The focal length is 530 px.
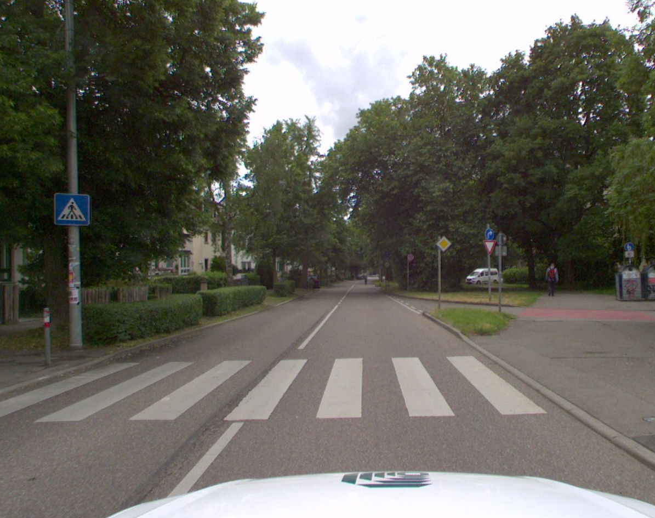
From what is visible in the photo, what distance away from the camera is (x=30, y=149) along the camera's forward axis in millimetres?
9792

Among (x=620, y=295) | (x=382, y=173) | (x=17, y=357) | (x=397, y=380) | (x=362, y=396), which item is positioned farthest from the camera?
(x=382, y=173)

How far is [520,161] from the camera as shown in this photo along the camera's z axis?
34.3 meters

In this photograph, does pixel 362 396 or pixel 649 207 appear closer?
pixel 362 396

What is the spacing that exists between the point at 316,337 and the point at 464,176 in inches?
1452

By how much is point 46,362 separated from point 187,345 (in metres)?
3.00

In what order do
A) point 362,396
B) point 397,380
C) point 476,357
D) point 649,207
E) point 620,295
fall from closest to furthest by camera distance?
point 362,396 → point 397,380 → point 476,357 → point 649,207 → point 620,295

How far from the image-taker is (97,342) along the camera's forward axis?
454 inches

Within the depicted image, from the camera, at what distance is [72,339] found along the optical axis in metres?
12.2

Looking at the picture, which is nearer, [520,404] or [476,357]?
[520,404]

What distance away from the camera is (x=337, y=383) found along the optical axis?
24.6 feet

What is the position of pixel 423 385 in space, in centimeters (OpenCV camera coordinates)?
(137, 173, 727)

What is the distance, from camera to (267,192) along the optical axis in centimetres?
2837

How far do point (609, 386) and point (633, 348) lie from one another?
3489 millimetres

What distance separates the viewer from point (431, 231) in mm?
40062

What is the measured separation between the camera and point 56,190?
12.8 meters

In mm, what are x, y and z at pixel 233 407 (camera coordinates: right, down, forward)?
(-1079, 1743, 6419)

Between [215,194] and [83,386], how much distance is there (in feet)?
71.6

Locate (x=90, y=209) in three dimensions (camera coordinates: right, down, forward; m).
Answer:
(-4.61, -0.97, 11.06)

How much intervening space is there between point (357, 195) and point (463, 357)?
34.4 m

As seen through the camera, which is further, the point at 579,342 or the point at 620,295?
the point at 620,295

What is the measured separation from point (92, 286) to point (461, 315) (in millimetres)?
15105

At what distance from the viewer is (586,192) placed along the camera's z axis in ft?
103
